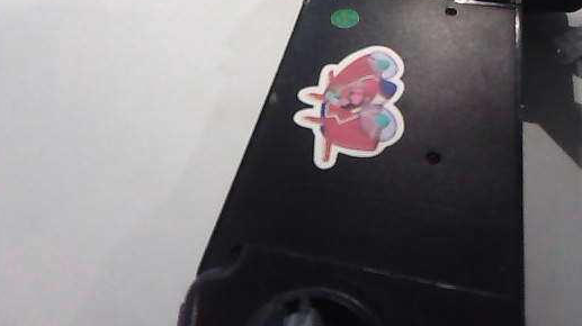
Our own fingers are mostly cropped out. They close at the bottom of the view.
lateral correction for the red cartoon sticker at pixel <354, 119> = Right
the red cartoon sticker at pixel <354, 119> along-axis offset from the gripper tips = 7.5 cm
